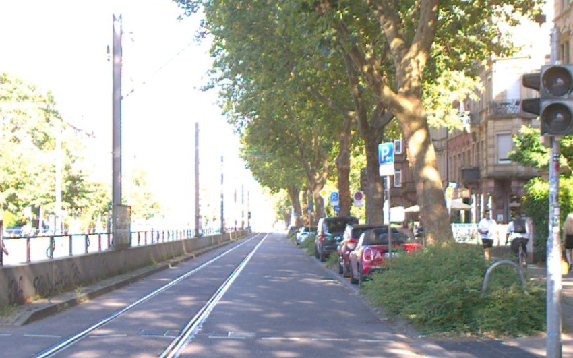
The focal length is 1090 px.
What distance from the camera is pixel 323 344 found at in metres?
13.1

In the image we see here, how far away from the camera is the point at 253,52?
45284 millimetres

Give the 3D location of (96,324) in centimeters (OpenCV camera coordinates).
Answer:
(-278, 202, 1579)

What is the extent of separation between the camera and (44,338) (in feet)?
44.9

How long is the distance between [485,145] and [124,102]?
5166cm

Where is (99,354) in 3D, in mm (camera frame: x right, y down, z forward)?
(-2027, 1821, 11752)

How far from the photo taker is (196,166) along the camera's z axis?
62637 mm

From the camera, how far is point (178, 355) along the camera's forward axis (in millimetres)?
11931

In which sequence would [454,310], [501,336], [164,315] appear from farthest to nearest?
[164,315] → [454,310] → [501,336]

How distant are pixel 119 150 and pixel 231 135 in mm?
45057

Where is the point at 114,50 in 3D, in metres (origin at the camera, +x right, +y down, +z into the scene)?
(-4.85, -3.43, 30.74)

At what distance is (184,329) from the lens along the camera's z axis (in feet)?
50.6

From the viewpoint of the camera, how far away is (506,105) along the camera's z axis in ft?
248

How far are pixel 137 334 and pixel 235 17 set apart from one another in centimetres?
2614

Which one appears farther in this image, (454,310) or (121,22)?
(121,22)

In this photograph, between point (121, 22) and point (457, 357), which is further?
point (121, 22)

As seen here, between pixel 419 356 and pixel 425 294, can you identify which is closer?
pixel 419 356

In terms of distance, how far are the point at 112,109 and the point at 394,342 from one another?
18.3 m

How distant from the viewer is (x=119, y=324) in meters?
15.6

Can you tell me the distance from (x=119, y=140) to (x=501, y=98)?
4937cm

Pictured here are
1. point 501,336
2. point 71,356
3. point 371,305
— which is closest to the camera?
point 71,356

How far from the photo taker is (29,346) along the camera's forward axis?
12.5 meters

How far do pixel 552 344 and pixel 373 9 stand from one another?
1357cm
